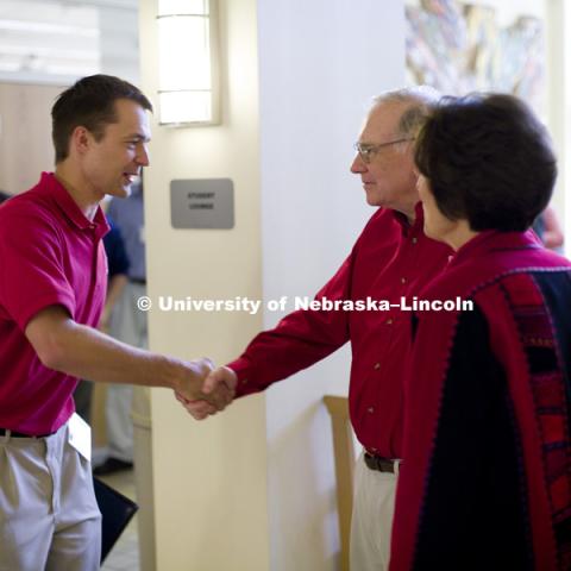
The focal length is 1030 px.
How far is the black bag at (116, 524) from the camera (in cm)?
279.3
